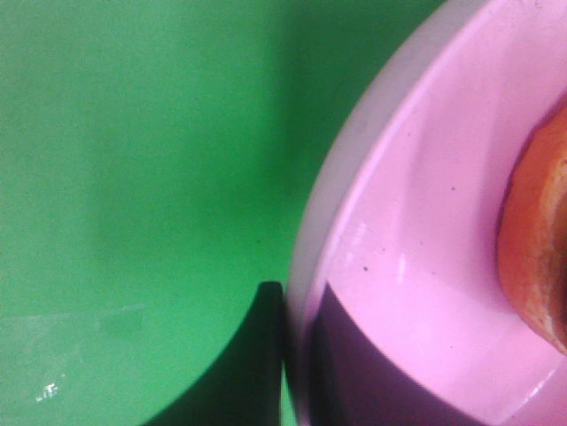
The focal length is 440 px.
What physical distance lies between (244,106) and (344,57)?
0.041 metres

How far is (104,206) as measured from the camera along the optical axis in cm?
15.4

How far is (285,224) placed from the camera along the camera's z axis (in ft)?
0.569

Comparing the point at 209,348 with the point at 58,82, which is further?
the point at 209,348

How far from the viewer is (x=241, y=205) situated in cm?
16.7

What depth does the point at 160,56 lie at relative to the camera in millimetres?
145

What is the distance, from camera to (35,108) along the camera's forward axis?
14.0cm

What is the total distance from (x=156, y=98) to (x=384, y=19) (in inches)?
3.41

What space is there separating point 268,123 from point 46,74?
7.2 centimetres

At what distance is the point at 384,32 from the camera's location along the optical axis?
164 mm

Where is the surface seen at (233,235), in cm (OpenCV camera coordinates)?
(-1.9, 1.5, 16.9)

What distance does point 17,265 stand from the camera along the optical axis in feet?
0.500

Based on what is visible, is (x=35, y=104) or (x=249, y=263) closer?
(x=35, y=104)

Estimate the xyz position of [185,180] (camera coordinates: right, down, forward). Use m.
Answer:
(-0.035, -0.006, 0.159)

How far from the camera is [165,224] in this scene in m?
0.161

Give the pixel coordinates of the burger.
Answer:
[540,240]

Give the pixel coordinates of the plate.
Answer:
(417, 248)
